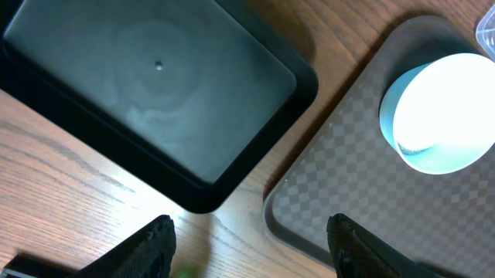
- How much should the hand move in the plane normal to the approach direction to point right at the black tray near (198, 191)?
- left by 59 mm, then down by 110 mm
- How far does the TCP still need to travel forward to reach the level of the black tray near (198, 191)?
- approximately 163 mm
